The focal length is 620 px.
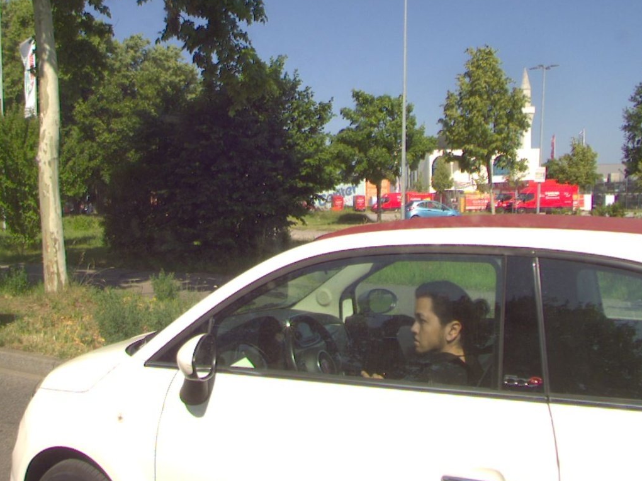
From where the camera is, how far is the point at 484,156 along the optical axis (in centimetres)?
2045

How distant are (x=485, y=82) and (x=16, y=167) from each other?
15517 millimetres

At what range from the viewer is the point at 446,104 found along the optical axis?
21.5 meters

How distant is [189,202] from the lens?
14.6 metres

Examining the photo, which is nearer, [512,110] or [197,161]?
[197,161]

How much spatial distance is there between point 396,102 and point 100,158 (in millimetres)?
18741

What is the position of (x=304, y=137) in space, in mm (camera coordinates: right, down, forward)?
(-418, -2506, 15609)

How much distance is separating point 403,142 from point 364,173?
452 cm

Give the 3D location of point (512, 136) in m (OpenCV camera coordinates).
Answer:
(5.81, -3.11, 20.10)

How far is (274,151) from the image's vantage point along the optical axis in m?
15.7

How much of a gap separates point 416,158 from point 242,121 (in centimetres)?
2319

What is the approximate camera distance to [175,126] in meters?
15.8

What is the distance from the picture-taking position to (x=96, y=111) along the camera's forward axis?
1054 inches

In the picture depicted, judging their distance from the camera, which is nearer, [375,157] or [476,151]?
[476,151]

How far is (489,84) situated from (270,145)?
854cm

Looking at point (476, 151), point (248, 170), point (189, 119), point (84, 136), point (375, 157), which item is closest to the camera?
point (189, 119)

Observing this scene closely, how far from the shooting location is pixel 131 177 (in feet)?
55.4

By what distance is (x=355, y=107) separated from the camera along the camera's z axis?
36877mm

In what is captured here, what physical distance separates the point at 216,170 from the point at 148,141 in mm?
2823

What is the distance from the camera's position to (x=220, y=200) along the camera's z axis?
48.7 ft

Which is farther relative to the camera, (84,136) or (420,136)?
(420,136)

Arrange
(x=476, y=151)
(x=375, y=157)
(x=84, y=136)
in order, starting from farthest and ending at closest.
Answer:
(x=375, y=157)
(x=84, y=136)
(x=476, y=151)

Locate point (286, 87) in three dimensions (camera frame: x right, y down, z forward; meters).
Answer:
(-0.91, -3.82, 15.88)
